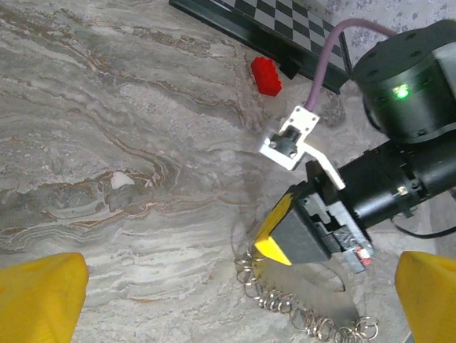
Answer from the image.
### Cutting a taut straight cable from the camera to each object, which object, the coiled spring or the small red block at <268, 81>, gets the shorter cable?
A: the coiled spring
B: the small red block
A

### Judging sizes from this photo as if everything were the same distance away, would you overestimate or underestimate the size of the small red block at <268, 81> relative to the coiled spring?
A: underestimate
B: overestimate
A

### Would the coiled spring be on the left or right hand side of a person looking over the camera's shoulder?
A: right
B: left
A

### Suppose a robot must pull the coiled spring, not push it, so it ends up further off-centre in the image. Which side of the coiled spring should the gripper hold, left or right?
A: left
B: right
B

